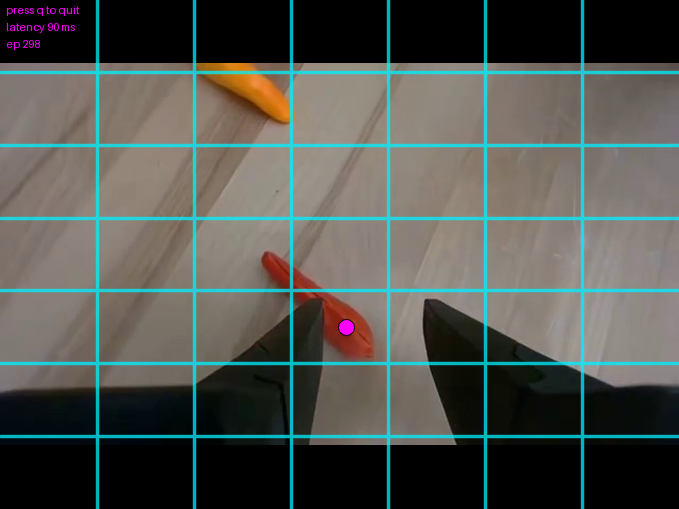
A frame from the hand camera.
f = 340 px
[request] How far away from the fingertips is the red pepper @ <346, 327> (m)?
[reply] 0.028
